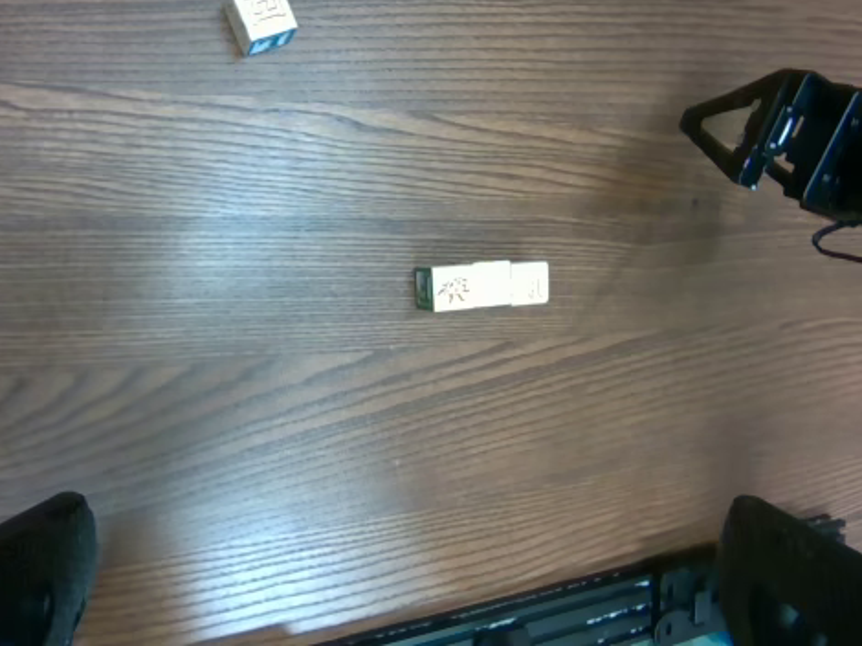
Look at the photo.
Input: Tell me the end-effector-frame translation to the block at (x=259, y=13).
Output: left: 3.1 inches, up: 3.1 inches, forward: 12.1 inches
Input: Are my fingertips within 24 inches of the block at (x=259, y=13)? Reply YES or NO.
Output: YES
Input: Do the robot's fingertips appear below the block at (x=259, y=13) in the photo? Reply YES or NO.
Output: YES
